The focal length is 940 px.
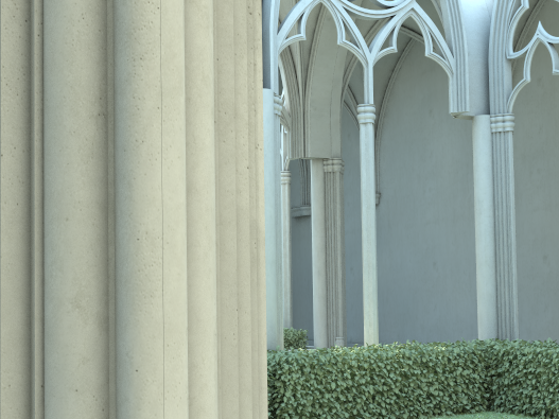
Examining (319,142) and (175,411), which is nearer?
(175,411)

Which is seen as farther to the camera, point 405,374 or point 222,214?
point 405,374

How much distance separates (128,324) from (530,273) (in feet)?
58.4

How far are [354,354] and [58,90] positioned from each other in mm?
9374

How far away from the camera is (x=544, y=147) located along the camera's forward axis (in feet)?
60.3

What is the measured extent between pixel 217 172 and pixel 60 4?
16.9 inches

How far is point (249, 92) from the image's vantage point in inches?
79.9

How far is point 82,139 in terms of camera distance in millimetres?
1666

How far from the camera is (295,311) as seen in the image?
88.5ft

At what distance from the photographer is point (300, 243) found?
26.8 metres

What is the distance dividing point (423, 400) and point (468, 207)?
978 cm

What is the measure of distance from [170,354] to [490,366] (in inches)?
429

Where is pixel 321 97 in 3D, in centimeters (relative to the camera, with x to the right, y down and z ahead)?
(78, -205, 1727)

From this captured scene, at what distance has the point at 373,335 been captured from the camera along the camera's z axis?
12.1m

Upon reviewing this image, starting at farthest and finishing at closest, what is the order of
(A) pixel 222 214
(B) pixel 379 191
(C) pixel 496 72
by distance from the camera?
(B) pixel 379 191 → (C) pixel 496 72 → (A) pixel 222 214

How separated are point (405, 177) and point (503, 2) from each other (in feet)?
30.8

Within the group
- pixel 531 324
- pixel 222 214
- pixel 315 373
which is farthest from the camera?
pixel 531 324

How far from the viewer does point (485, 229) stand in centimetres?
1315

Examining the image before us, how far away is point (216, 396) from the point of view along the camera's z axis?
69.9 inches

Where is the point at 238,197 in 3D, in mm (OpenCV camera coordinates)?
(-85, -24, 1944)

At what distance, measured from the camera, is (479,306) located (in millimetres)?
13126

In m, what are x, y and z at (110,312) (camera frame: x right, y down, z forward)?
(-0.30, 0.18, 1.66)

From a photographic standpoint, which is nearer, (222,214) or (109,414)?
(109,414)
